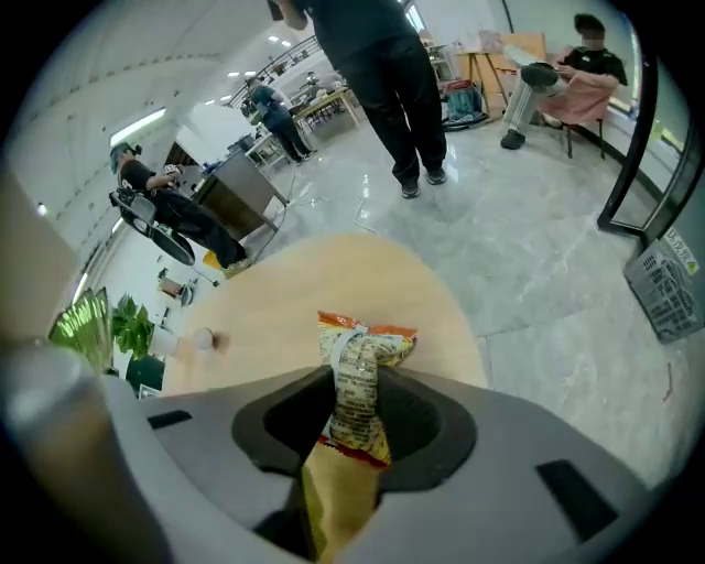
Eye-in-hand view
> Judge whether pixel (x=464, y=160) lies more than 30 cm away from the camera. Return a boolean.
true
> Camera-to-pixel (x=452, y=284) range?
approx. 59.3 cm
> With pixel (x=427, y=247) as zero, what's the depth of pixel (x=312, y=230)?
approx. 47.3 cm
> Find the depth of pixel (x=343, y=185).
approx. 131.8 cm
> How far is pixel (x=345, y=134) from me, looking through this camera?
approx. 235.0 cm
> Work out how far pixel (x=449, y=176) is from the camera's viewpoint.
approx. 84.1 cm
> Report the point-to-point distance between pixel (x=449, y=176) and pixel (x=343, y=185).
approx. 85.8 cm
